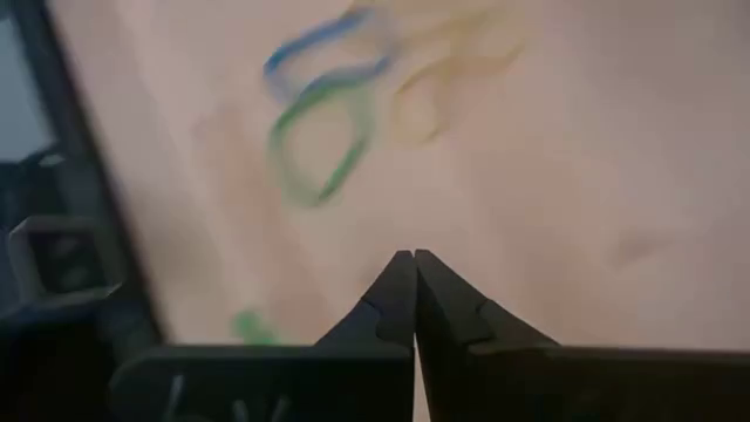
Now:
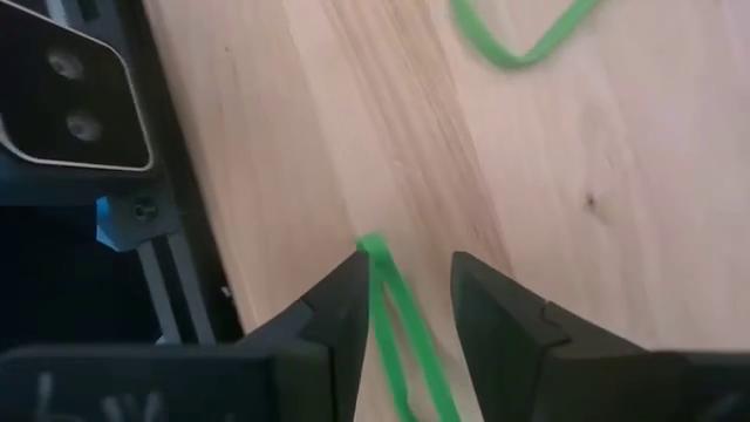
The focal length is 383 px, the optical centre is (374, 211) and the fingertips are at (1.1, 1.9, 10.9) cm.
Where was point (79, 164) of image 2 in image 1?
[81, 291]
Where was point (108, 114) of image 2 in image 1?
[89, 263]
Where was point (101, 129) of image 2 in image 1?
[88, 271]
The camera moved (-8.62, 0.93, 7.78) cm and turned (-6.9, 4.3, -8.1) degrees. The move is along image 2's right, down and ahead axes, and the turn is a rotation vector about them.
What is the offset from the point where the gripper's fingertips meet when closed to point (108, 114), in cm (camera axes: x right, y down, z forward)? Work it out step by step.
In image 1: (89, 263)
Lens distortion: small
Corrected for the turn = (89, 263) rotated by (6.9, -4.3, 8.1) degrees = (41, 173)
Disparity in x = 41 - 108 = -67 px
Pixels from centre = 41 - 374 = -333 px
Depth = (focal length * move right - pixels from centre * move ahead) / disparity = (383 * (-8.62) - (-333) * 7.78) / (-67) = (-3301.46 - (-2590.74)) / (-67) = -710.72 / (-67) = 10.6 cm
Right of the camera = (x - centre x) * depth / focal length = (108 - 374) * 10.6 / 383 = -7.4 cm
Down from the camera = (y - centre y) * depth / focal length = (114 - 211) * 10.6 / 383 = -2.7 cm
From the fingertips = (right, down, depth) - fingertips = (-7.4, -2.7, 10.6) - (1.1, 1.9, 10.9) = (-8.5, -4.6, -0.3) cm
Is that point where the fingertips would close? no
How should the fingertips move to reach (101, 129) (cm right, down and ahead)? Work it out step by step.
In image 1: (88, 271)
Lens distortion: small
Corrected for the turn = (88, 271) rotated by (6.9, -4.3, 8.1) degrees = (40, 182)
Disparity in x = 40 - 101 = -61 px
Pixels from centre = 40 - 374 = -334 px
Depth = (focal length * move right - pixels from centre * move ahead) / disparity = (383 * (-8.62) - (-334) * 7.78) / (-61) = (-3301.46 - (-2598.52)) / (-61) = -702.94 / (-61) = 11.5 cm
Right of the camera = (x - centre x) * depth / focal length = (101 - 374) * 11.5 / 383 = -8.2 cm
Down from the camera = (y - centre y) * depth / focal length = (129 - 211) * 11.5 / 383 = -2.5 cm
From the fingertips = (right, down, depth) - fingertips = (-8.2, -2.5, 11.5) - (1.1, 1.9, 10.9) = (-9.3, -4.4, 0.6) cm
Is that point where the fingertips would close? no
